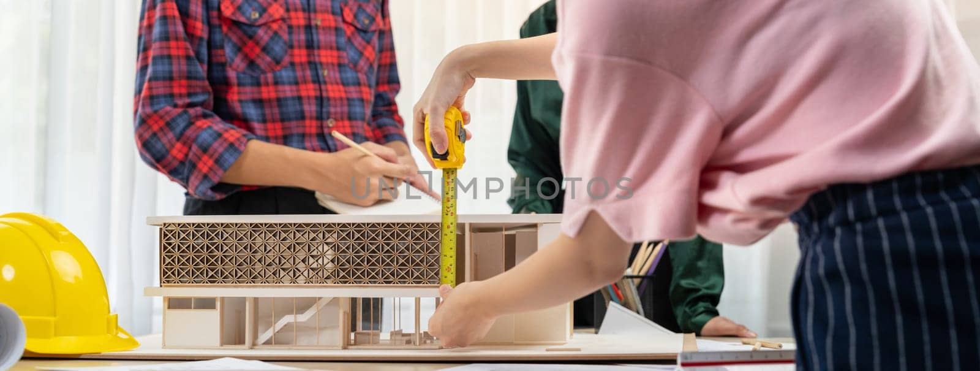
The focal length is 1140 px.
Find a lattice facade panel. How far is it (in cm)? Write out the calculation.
Location: (299, 254)
Endpoints: (160, 254), (438, 252)
Apparent size = √((438 − 160)² + (254 − 252)²) = 278 px
Actual size ≈ 34.8 cm
Depth = focal length × actual size ÷ apparent size = 1140 × 34.8 ÷ 278 = 142.7 cm
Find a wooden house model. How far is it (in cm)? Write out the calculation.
Location: (333, 279)
Endpoints: (145, 292), (568, 306)
Apparent size = √((568 − 145)² + (306 − 292)²) = 423 px
Actual size ≈ 53.3 cm
Depth = focal length × actual size ÷ apparent size = 1140 × 53.3 ÷ 423 = 143.6 cm
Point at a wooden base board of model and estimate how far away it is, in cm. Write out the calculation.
Location: (463, 353)
Endpoints: (86, 358), (694, 348)
Apparent size = √((694 − 86)² + (358 − 348)²) = 608 px
Actual size ≈ 74.0 cm
Depth = focal length × actual size ÷ apparent size = 1140 × 74.0 ÷ 608 = 138.8 cm
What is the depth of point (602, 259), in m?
1.018
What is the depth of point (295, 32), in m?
1.826
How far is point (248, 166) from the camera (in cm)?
167.6
